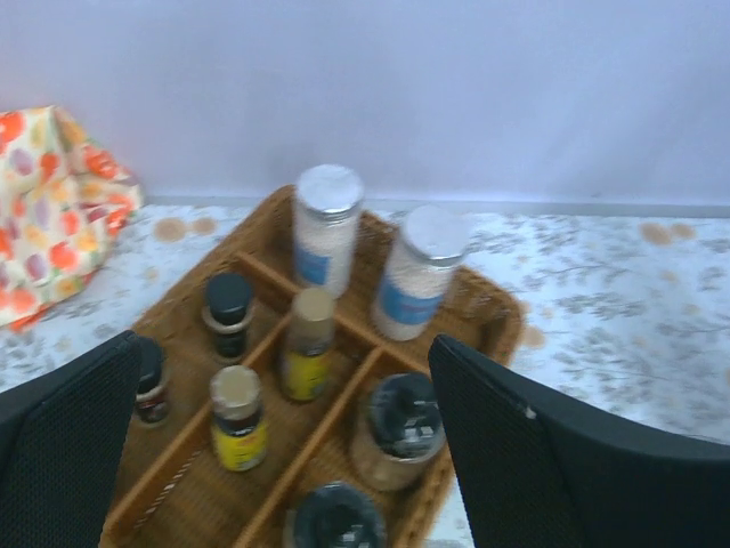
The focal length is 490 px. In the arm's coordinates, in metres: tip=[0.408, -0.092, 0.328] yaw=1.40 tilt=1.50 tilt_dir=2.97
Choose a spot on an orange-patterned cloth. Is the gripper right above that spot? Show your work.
Orange-patterned cloth: at (5, 200)
Spot straight below the gripper: (269, 510)
Error right in the image ≈ -0.266 m
Error up in the image ≈ 0.265 m
Image right, in the arm's axes = (cos(yaw), sin(yaw)) = (cos(1.40), sin(1.40)) = (0.170, 0.985)
Image up, in the arm's axes = (-sin(yaw), cos(yaw)) = (-0.985, 0.170)
Move = error right × image right + error up × image up = -0.266 × (0.170, 0.985) + 0.265 × (-0.985, 0.170) = (-0.306, -0.217) m
New position = tip + move = (0.408, -0.092) + (-0.306, -0.217) = (0.102, -0.309) m
Length of the move = √((-0.306)² + (-0.217)²) = 0.375 m
Lined up (within 0.02 m)? 0.375 ≥ 0.02, so no
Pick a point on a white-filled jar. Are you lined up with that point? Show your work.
White-filled jar: at (330, 183)
Spot straight below the gripper: (269, 510)
Error right in the image ≈ 0.042 m
Error up in the image ≈ 0.241 m
Image right, in the arm's axes = (cos(yaw), sin(yaw)) = (cos(1.40), sin(1.40)) = (0.170, 0.985)
Image up, in the arm's axes = (-sin(yaw), cos(yaw)) = (-0.985, 0.170)
Move = error right × image right + error up × image up = 0.042 × (0.170, 0.985) + 0.241 × (-0.985, 0.170) = (-0.230, 0.082) m
New position = tip + move = (0.408, -0.092) + (-0.230, 0.082) = (0.178, -0.010) m
Length of the move = √((-0.230)² + 0.082²) = 0.244 m
Lined up (within 0.02 m)? 0.244 ≥ 0.02, so no
